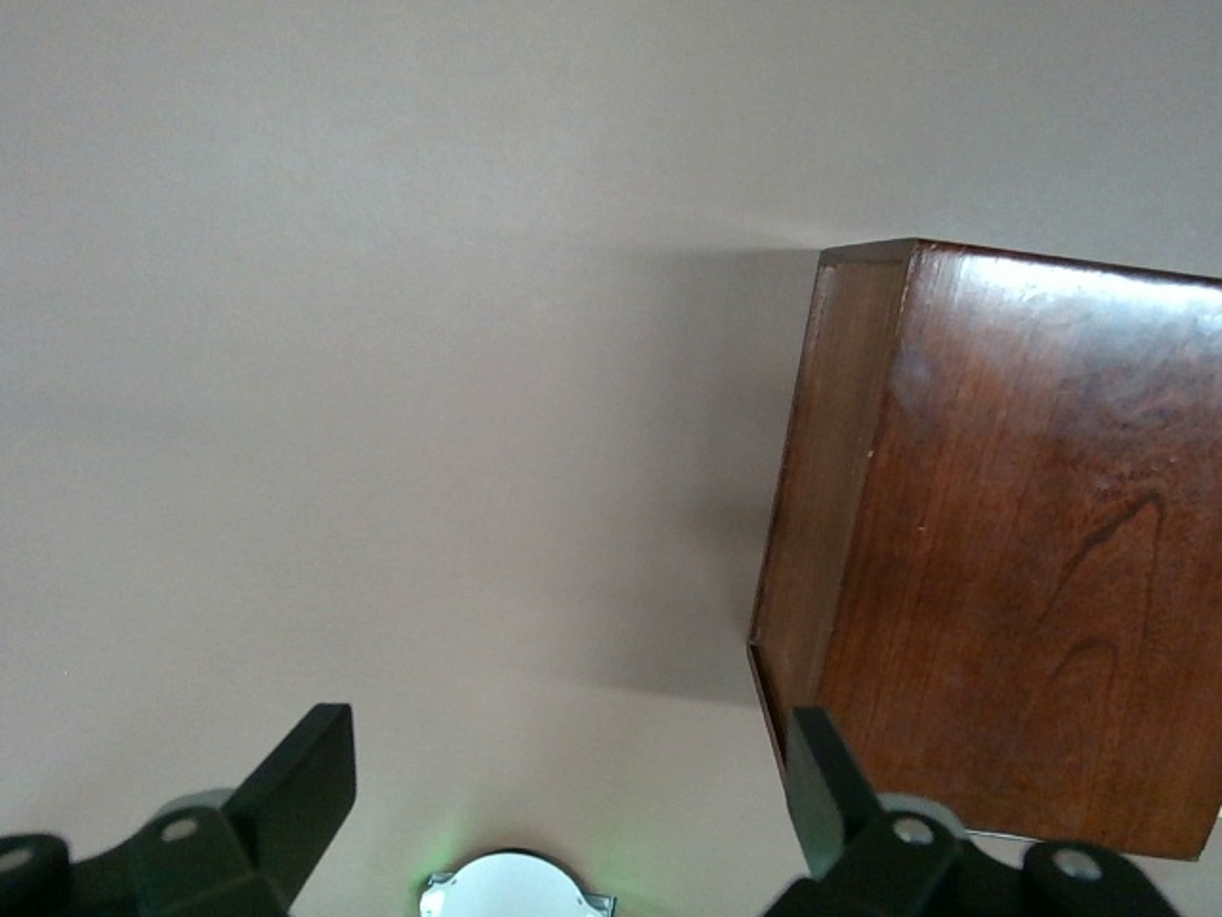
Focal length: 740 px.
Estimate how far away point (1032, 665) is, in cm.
42.7
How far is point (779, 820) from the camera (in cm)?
70.6
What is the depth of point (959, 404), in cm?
39.2
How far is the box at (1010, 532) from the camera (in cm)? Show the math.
Actual size ≈ 33.8 cm
Edges: (971, 826), (1048, 258)
Size in the image = √((1048 - 971)² + (826 - 258)²) = 573 px
Distance from the camera = focal length · actual size / size in the image = 740 · 33.8 / 573 = 43.7 cm
